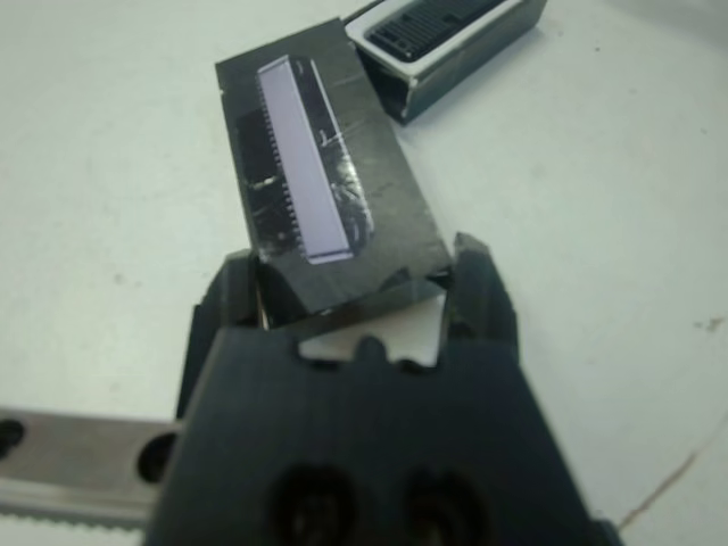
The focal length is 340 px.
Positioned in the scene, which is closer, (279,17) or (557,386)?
(557,386)

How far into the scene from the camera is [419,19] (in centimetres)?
14.3

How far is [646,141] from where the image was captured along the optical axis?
0.467 ft

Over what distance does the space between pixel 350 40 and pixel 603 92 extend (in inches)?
4.74

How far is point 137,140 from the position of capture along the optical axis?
0.148 m

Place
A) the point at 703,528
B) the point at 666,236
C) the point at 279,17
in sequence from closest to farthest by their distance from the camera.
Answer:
the point at 703,528 < the point at 666,236 < the point at 279,17

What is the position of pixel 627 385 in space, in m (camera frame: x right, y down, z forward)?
(0.091, 0.036, 0.107)

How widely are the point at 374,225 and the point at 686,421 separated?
11.7 cm

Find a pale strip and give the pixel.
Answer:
(314,159)

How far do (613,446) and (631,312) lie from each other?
0.150ft

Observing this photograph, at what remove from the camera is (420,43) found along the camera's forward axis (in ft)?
0.449

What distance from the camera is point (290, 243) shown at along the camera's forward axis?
0.101 metres

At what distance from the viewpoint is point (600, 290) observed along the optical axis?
0.389 feet

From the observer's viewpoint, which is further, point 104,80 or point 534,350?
point 104,80

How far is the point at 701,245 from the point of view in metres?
0.124

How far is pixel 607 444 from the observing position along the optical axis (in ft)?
0.331

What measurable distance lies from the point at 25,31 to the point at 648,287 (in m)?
0.330

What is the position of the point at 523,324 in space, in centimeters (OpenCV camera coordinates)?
(6.2, 1.7, 11.5)
